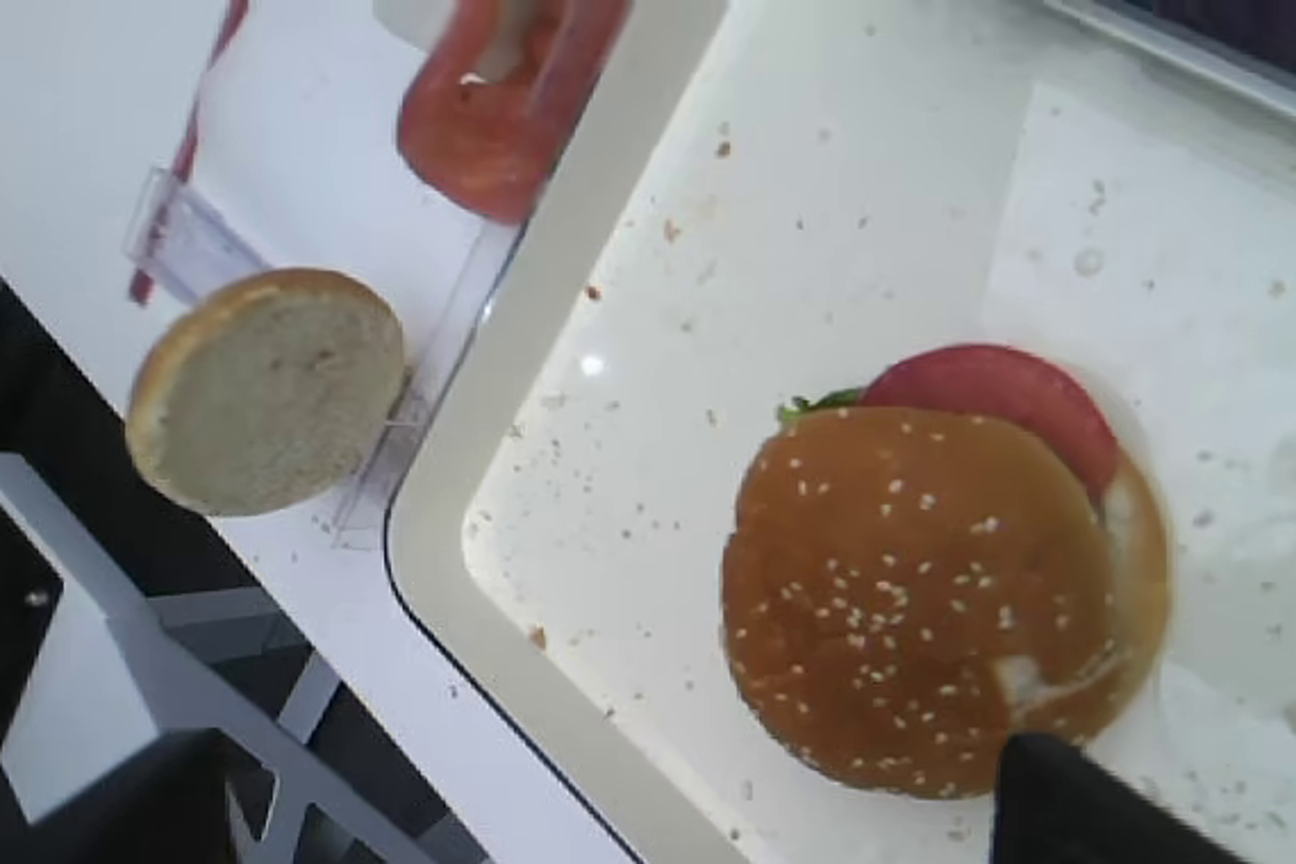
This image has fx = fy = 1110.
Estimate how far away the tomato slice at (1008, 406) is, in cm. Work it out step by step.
Physical span ~ 4.7 cm
Edges: (903, 359), (1117, 454)
Span in pixels = sqrt((1117 - 903)**2 + (454 - 359)**2) = 234 px
Distance = focal length * physical span / span in pixels = 1110 * 4.7 / 234 = 22.3 cm
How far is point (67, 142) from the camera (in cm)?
46.3
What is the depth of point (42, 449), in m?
1.685
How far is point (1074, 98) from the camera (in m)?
0.245
